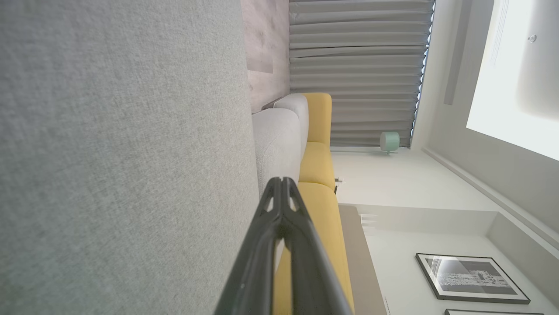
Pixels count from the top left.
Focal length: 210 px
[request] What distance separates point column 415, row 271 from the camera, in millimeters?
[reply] 1578 millimeters
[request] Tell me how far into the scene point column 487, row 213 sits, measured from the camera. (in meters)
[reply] 1.816 meters
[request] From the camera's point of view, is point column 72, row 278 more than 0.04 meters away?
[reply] Yes
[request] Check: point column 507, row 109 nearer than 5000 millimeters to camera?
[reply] Yes
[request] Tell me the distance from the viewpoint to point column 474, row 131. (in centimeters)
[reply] 243.8 centimeters
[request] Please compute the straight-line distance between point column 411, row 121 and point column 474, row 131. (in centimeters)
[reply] 102.6 centimeters
